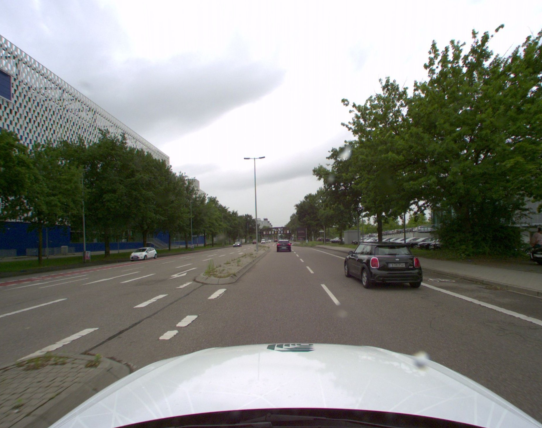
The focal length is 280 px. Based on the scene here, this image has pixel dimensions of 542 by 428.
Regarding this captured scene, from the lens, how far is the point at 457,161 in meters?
12.6

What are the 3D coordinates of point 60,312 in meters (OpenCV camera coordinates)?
(-4.90, 2.30, 6.74)

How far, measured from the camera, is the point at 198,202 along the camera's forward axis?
6612 cm

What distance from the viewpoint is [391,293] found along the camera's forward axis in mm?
7395

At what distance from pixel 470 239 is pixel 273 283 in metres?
13.7

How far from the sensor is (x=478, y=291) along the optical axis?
755 cm

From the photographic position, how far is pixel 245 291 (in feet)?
26.8

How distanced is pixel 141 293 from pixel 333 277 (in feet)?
22.3

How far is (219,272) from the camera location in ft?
39.0

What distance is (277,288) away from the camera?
8.66m

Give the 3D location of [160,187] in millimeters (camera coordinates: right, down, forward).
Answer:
(-16904, -3881, 45455)

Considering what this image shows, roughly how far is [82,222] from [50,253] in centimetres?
1259

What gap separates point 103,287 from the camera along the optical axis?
35.9 feet

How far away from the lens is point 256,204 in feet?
102

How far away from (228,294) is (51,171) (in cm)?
2673

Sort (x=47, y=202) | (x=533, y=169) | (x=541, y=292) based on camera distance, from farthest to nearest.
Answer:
1. (x=47, y=202)
2. (x=533, y=169)
3. (x=541, y=292)

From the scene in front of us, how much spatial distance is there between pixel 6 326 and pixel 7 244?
147ft

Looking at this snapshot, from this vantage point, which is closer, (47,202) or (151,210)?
(47,202)

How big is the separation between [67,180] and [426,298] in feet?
105

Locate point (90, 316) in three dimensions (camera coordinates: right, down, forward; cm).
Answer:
(-389, 220, 621)

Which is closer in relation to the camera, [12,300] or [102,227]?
[12,300]

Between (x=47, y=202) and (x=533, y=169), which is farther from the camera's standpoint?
(x=47, y=202)

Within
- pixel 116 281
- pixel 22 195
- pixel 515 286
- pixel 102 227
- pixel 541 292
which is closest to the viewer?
pixel 541 292
